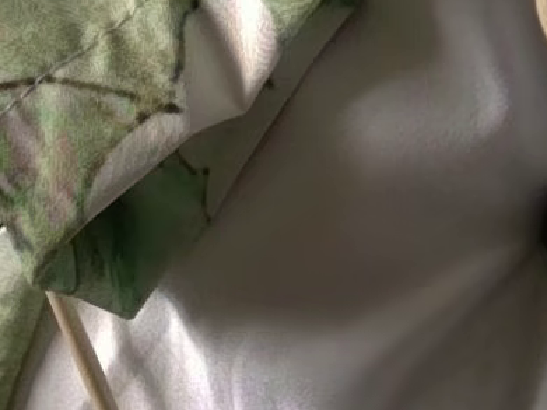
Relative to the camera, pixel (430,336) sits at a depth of 4.5 inches.
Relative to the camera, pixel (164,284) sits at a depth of 5.7 inches.
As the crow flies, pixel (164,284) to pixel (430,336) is 1.9 inches.
